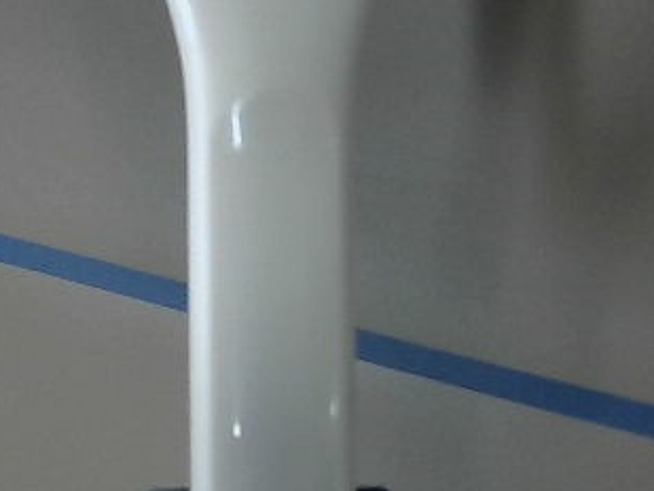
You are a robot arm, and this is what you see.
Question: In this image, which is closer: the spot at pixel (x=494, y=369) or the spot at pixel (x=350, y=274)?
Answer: The spot at pixel (x=350, y=274).

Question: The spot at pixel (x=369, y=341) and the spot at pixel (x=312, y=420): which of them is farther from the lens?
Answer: The spot at pixel (x=369, y=341).

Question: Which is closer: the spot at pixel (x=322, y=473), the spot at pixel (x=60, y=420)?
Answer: The spot at pixel (x=322, y=473).

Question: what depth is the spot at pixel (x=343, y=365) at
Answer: ~140 mm.

